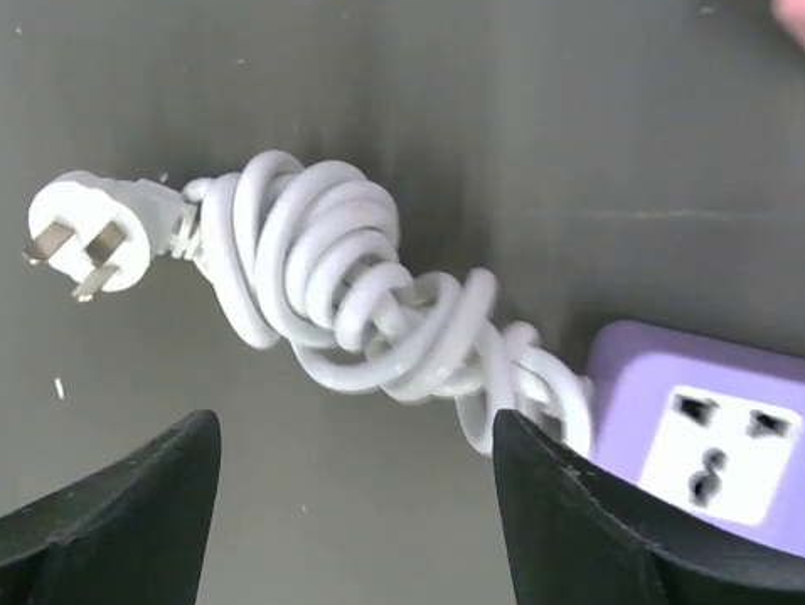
How far do I need to slide sideways to line up with the purple socket strip @ (743, 464)?
It comes to 10 cm to the right.
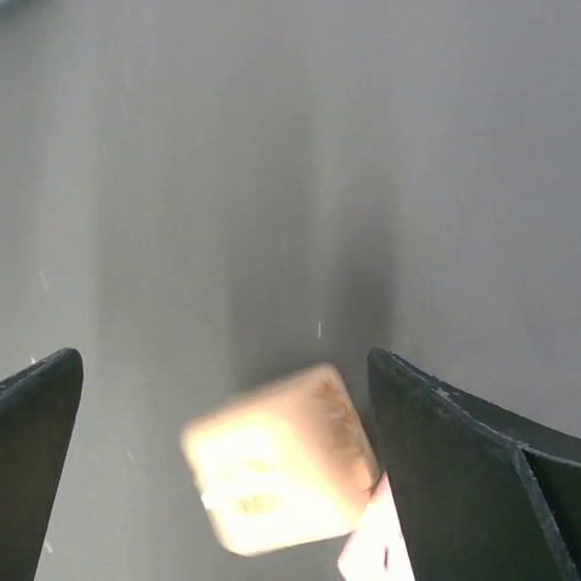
How far do I need to slide sideways to line up with the blurred tan cube @ (280, 461)?
It comes to 2 cm to the right.
